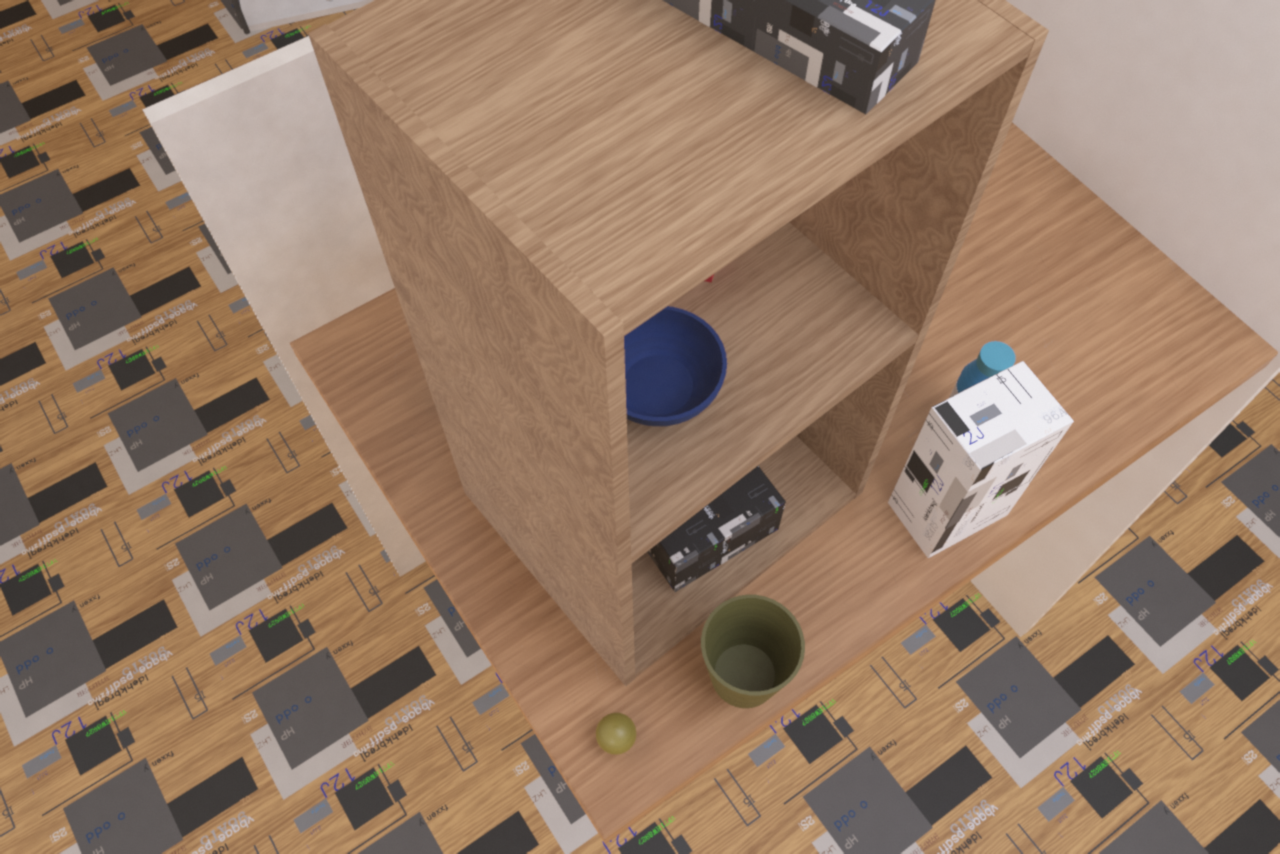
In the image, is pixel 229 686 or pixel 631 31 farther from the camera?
pixel 229 686

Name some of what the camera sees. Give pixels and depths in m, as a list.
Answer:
- bowl (672, 368): 0.759 m
- box (977, 457): 0.835 m

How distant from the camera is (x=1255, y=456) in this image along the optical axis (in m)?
2.033

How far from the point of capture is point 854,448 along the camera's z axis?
95.7 centimetres

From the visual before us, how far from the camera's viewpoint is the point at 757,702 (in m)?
0.888

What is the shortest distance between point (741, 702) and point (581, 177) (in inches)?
20.77

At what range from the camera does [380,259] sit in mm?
1270

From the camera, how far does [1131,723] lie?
1795 mm

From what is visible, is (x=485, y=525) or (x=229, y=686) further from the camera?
(x=229, y=686)

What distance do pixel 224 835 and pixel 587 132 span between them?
5.152ft

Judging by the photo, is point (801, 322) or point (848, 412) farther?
point (848, 412)

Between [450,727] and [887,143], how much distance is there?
1495 millimetres

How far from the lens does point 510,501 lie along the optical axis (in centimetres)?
85.8

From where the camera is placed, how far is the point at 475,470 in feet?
2.965

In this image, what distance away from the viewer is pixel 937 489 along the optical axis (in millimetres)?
911

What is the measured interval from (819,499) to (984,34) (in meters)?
0.530

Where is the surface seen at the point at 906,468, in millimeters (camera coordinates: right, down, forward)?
(233, 36, 947)

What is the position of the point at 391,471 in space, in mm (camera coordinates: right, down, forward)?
(-237, 42, 1034)
